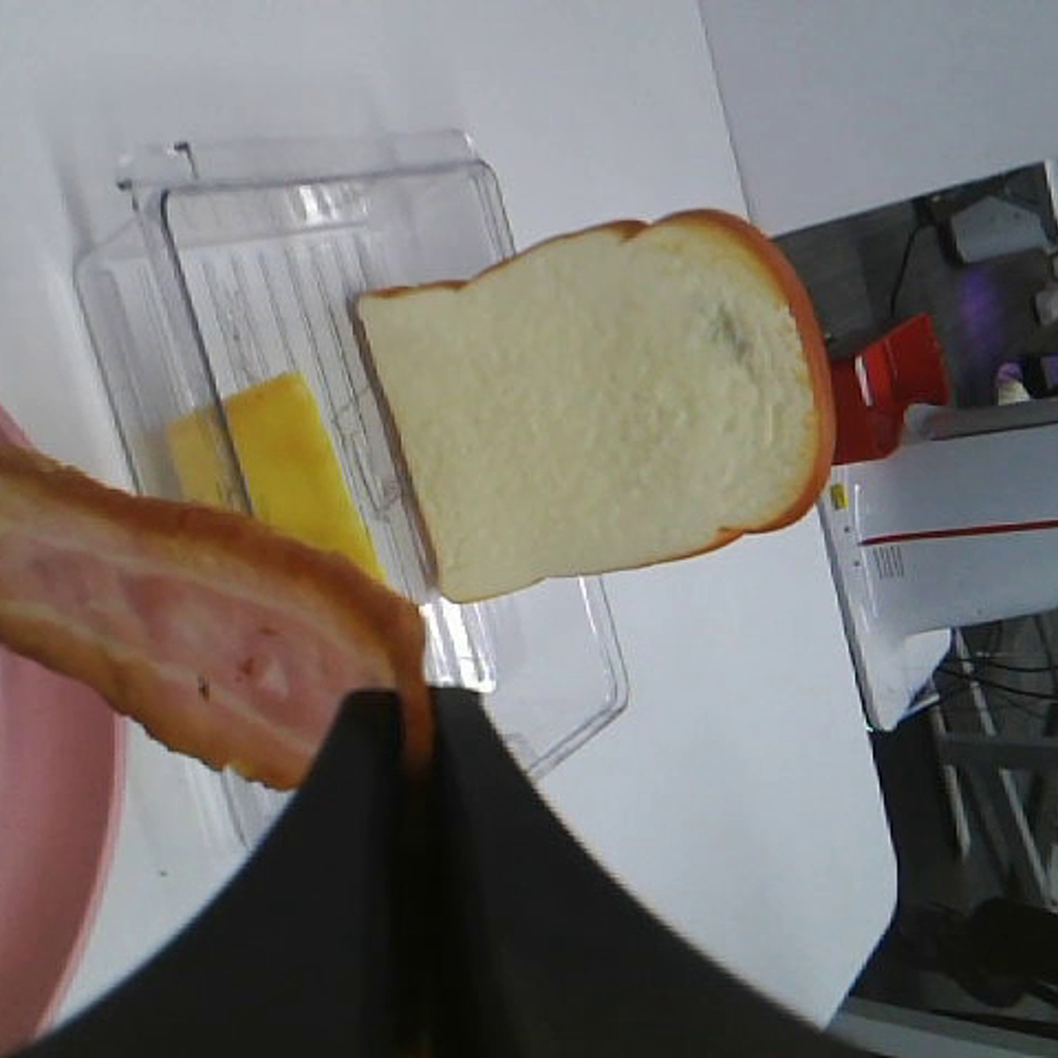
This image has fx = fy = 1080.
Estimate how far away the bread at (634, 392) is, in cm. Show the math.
Actual size ≈ 13.2 cm
Edge pixels: (404, 461), (821, 338)
Size in the image = √((821 - 404)² + (461 - 338)²) = 435 px
Distance from the camera = focal length × actual size / size in the image = 1080 × 13.2 / 435 = 32.8 cm
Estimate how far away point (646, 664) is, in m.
0.472
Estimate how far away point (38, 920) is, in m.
0.241
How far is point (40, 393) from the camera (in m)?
0.280
